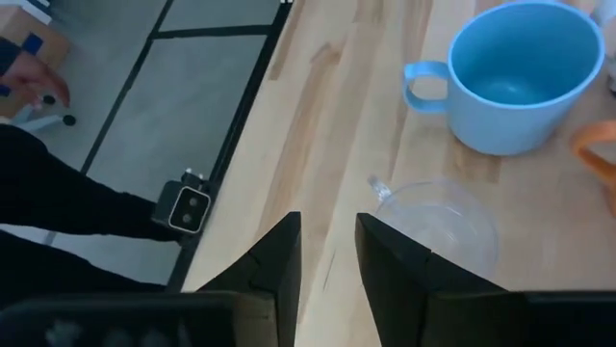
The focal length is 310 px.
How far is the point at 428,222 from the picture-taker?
0.27 m

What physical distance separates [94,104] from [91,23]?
89.9 cm

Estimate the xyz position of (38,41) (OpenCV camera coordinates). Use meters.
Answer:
(-1.981, -0.967, 2.295)

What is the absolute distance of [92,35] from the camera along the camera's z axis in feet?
7.91

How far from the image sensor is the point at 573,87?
0.706 feet

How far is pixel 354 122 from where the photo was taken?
33.4 cm

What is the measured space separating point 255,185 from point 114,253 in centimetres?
143.0

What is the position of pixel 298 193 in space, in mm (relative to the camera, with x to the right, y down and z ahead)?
(-8, 21, 328)

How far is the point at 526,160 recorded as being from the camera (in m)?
0.26

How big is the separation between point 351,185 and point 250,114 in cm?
16.3

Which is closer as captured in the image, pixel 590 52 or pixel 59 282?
pixel 590 52

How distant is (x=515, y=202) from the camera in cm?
25.4

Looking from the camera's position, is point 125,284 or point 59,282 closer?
point 59,282

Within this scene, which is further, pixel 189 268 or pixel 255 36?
pixel 255 36

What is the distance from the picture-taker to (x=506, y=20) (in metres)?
0.22

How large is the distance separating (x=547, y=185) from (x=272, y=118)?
0.28 m

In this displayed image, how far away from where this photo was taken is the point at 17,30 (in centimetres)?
219.3
